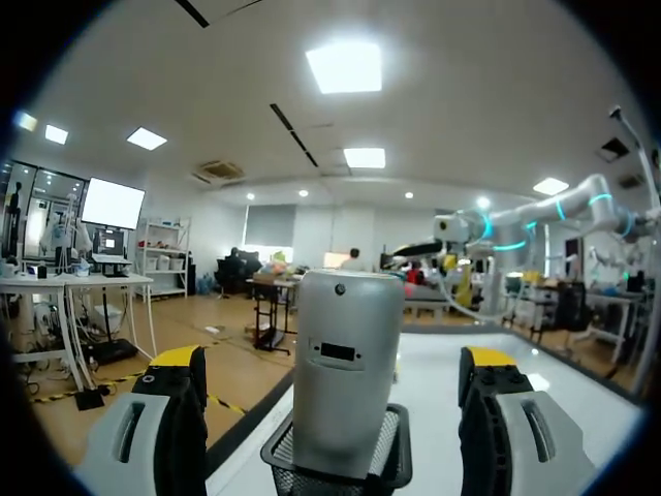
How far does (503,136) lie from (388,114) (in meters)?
1.54

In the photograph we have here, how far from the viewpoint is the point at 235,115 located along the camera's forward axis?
2043mm

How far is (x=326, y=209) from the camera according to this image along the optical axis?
5117 mm

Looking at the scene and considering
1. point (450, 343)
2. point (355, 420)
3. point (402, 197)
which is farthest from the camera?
point (402, 197)

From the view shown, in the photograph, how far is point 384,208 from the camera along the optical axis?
4996 millimetres

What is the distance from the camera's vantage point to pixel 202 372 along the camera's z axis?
80 mm

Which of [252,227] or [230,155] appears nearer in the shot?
[230,155]

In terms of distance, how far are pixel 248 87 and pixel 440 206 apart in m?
4.65

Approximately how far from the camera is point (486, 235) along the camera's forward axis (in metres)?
0.52

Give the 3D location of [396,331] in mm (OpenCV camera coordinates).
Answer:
(27, 34, 92)

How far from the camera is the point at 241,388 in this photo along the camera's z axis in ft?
4.32

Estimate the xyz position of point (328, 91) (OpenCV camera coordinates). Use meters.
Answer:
(-0.063, -1.566, 1.664)

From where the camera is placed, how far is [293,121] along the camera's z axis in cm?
229.0

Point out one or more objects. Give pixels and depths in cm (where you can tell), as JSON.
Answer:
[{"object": "black mesh holder", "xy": [322, 484]}, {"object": "probe", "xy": [346, 357], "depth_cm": 7.9}]

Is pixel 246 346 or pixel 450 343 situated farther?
pixel 246 346

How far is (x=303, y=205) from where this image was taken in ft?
17.03

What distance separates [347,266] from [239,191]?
9.791 feet

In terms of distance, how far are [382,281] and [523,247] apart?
23.70 inches
